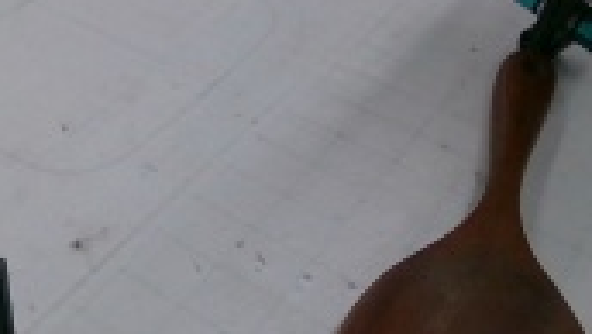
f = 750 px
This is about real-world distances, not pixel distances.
**Question:** how far away is the point at column 29, row 67 from the point at column 294, row 321
**Answer:** 15.8 centimetres.

**Question:** Of the two, the point at column 352, row 246 and the point at column 70, row 18, which is closest to the camera?
**Answer:** The point at column 352, row 246.

**Question:** Tell me the distance from the viewpoint to the point at column 29, row 67.
**Answer:** 30.3 centimetres.

